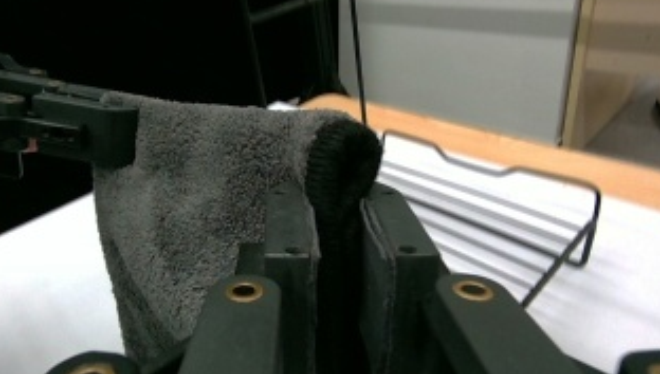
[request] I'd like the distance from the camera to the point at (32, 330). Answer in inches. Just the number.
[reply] 13.7
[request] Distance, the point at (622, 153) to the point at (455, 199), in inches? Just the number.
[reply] 55.9
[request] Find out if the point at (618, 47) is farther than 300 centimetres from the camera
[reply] no
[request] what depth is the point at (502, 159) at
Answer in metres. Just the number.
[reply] 0.514
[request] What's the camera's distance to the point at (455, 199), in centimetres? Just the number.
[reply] 43.0
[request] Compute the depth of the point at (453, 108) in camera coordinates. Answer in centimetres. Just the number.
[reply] 170.2
